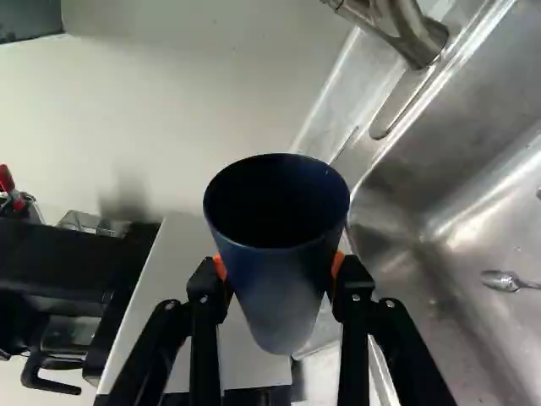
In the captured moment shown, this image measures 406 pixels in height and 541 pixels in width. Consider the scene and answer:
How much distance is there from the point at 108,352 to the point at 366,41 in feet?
2.099

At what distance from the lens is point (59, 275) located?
353mm

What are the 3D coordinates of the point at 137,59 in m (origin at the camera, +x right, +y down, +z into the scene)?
(-0.242, -0.258, 0.341)

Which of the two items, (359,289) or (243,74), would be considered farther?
(243,74)

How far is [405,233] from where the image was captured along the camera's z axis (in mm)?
400

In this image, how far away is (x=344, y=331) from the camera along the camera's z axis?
10.4 cm

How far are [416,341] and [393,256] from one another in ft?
0.995

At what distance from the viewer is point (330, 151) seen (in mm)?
459

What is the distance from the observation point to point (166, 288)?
377mm

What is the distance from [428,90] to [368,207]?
19.9 cm

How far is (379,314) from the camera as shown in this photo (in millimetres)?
117

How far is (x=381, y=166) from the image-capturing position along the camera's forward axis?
1.132 feet

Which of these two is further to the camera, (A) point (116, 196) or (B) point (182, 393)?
(A) point (116, 196)

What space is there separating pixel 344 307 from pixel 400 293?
267 millimetres

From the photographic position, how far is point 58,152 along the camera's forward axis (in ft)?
1.448

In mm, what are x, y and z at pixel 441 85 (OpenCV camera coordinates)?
(218, -166, 265)

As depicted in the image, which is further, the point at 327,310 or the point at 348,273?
the point at 327,310

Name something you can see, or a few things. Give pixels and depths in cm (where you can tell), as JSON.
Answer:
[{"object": "metal sink", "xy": [472, 211], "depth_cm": 36.1}, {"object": "dark blue cup", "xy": [283, 292]}, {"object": "spoon", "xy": [500, 280], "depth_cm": 30.7}]
